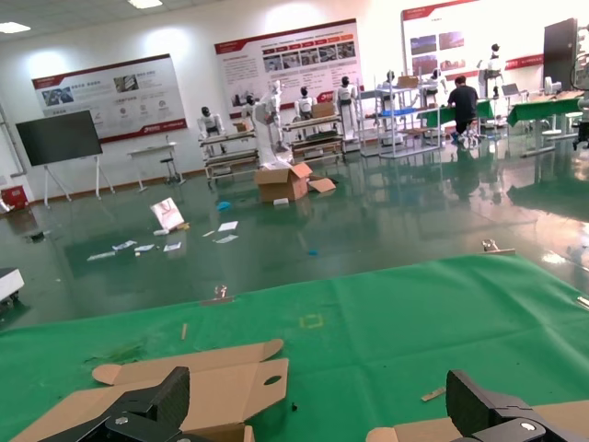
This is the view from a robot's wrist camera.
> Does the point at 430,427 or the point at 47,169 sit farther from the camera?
The point at 47,169
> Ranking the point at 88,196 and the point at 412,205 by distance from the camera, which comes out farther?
The point at 88,196
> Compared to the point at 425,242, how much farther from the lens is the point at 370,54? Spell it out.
Three hundred twenty-four centimetres
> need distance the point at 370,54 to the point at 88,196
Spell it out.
Five hundred fifty-eight centimetres
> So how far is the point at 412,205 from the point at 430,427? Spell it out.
Three hundred forty-eight centimetres
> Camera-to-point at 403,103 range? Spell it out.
Five hundred ninety-three centimetres
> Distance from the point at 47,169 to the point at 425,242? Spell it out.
Six hundred seventeen centimetres
